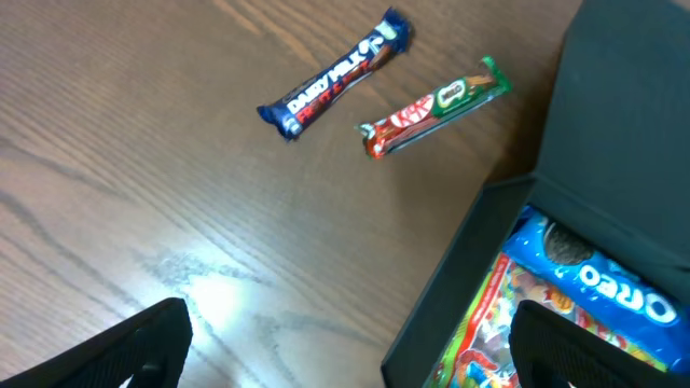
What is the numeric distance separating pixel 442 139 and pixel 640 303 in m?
0.195

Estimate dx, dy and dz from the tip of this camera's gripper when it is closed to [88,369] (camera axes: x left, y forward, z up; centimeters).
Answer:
(4.4, -3.5, 0.3)

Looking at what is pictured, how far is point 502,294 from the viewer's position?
0.900 feet

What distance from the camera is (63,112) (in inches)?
11.87

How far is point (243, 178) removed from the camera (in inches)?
11.88

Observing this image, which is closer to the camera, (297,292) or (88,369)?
(88,369)

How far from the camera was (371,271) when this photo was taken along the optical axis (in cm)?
30.0

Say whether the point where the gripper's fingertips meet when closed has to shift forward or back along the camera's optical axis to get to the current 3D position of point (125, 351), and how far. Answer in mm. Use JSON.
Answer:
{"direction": "back", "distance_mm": 25}

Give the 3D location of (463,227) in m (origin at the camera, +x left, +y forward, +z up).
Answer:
(-0.099, 0.299, -0.029)

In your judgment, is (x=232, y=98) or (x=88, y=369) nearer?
(x=88, y=369)

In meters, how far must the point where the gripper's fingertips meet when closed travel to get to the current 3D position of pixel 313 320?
0.216

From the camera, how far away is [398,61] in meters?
0.311

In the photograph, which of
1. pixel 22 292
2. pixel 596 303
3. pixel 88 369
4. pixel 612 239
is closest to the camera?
pixel 88 369

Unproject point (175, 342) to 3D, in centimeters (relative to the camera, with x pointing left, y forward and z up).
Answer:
(4.4, 8.9, -3.8)

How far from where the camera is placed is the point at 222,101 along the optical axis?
1.002 feet

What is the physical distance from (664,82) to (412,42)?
22.9 centimetres

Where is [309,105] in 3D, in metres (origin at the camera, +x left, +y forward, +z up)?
(0.031, 0.285, 0.073)

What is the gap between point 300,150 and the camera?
30.4cm

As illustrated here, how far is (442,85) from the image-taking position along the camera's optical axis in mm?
311

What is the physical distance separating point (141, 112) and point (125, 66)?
0.146 feet

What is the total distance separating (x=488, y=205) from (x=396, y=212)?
0.246ft

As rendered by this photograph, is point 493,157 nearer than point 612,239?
No

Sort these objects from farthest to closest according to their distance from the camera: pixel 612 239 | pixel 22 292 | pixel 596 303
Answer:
1. pixel 22 292
2. pixel 596 303
3. pixel 612 239

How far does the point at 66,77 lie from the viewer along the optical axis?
303mm

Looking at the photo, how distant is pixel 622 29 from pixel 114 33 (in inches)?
18.04

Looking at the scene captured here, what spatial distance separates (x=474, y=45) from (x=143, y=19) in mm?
297

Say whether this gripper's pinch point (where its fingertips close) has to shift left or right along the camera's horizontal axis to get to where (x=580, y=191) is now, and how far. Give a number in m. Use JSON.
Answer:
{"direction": "right", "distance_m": 0.153}
